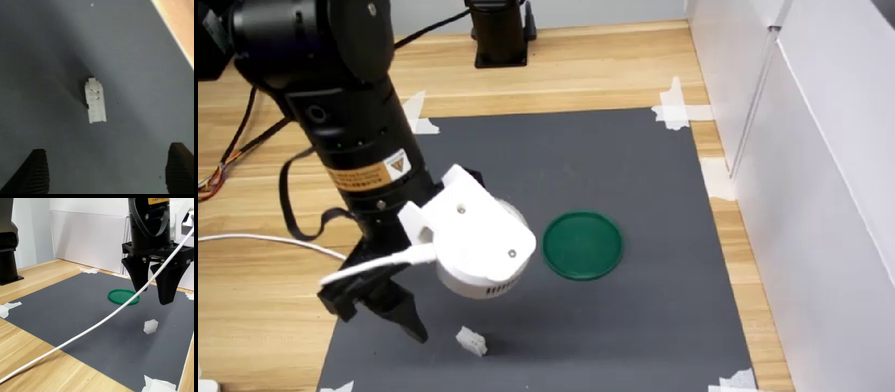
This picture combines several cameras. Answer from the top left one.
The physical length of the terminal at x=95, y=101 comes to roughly 33 mm.
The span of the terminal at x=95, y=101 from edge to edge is 12 mm.
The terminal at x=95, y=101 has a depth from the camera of 168 mm.
